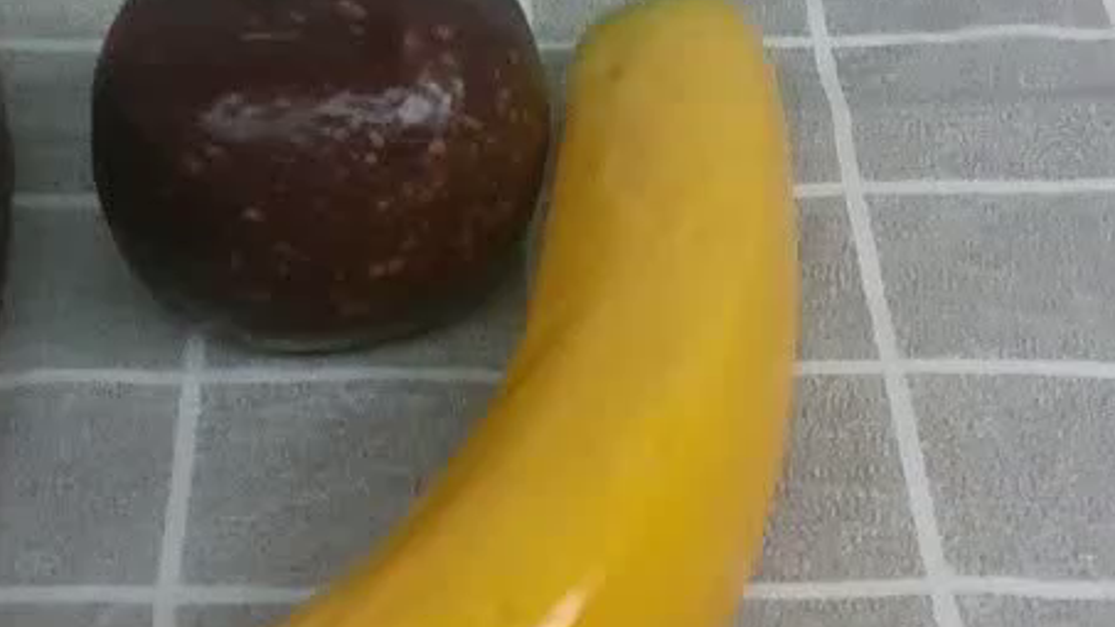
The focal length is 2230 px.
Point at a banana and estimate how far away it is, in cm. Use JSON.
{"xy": [451, 601], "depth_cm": 23.7}
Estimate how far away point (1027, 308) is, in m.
0.332
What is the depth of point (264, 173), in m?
0.298
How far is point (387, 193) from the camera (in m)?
0.301
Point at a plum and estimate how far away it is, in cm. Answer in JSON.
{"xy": [318, 124], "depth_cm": 29.7}
